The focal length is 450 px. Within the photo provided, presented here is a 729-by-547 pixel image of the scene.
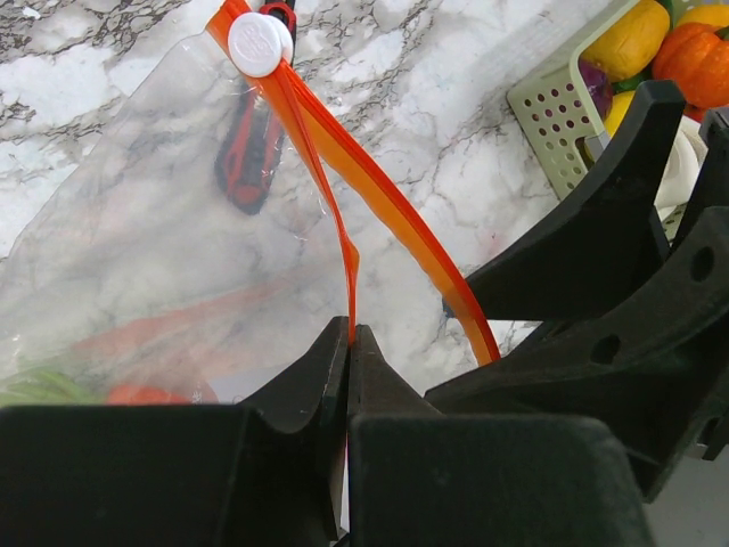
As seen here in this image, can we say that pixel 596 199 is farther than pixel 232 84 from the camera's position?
No

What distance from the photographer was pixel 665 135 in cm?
14.2

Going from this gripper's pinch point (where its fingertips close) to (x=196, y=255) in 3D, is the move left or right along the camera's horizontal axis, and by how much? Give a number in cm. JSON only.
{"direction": "left", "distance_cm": 11.1}

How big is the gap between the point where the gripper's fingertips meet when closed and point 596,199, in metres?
0.10

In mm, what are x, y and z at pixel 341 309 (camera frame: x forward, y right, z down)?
(353, -21, 24)

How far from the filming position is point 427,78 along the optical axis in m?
0.38

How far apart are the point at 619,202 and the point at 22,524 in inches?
6.94

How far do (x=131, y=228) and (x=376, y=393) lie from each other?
0.857ft

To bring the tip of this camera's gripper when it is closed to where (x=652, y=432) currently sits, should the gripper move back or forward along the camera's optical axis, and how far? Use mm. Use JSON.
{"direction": "back", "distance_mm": 18}

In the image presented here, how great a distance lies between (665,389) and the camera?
120 mm

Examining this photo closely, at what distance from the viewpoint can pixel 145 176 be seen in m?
0.29

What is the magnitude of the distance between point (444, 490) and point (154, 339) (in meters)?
0.31

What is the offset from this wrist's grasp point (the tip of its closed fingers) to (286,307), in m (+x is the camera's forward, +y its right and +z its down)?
(0.185, -0.054, 0.002)

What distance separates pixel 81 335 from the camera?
0.28m

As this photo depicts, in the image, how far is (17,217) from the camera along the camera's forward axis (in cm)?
26.3

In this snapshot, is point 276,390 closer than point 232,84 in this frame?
Yes

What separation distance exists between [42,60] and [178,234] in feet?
0.41

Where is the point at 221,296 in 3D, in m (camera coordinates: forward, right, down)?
(0.314, -0.103, 0.013)

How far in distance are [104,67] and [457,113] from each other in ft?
0.88

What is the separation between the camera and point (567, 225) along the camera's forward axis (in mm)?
168

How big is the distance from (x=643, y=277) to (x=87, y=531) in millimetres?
189

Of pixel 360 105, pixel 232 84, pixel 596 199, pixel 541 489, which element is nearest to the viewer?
pixel 541 489

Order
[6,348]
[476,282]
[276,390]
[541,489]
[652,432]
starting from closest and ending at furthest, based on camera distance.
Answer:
1. [541,489]
2. [276,390]
3. [652,432]
4. [476,282]
5. [6,348]

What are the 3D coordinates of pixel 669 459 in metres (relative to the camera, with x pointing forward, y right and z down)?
(0.123, 0.084, 0.050)

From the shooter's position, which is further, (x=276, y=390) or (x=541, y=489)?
(x=276, y=390)

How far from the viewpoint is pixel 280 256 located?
330 mm

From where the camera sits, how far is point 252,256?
0.32m
